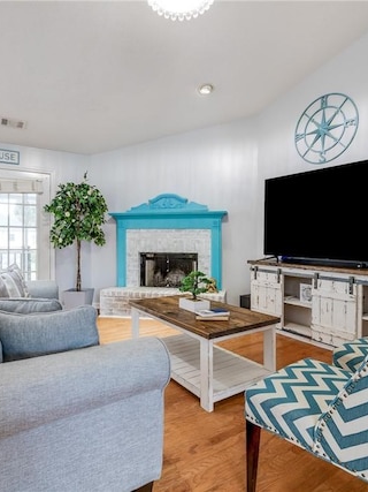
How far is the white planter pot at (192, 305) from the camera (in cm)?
253.7
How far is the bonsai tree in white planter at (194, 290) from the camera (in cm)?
260.0
